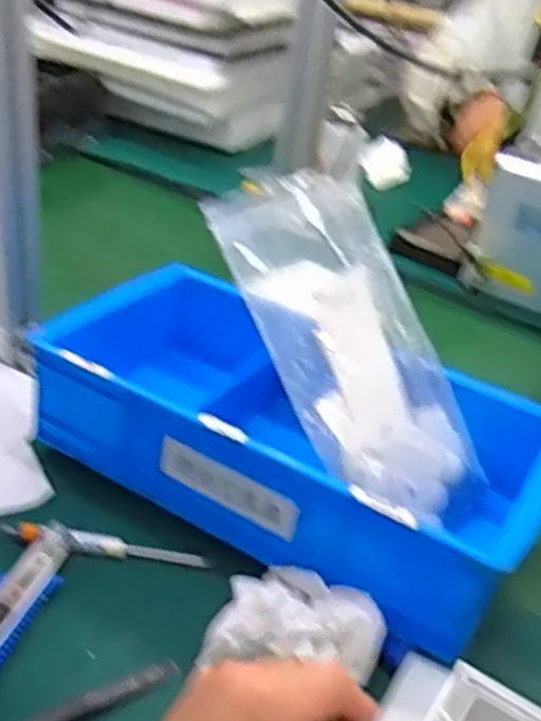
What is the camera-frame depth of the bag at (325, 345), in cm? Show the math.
Opposite edges: (269, 177), (432, 522)
True span across the line of sight ~ 26.0 cm
Apparent span = sqrt((432 - 269)**2 + (522 - 177)**2) = 382 px
Focal length ~ 810 px
Distance from the camera = focal length * true span / apparent span = 810 * 26.0 / 382 = 55.1 cm
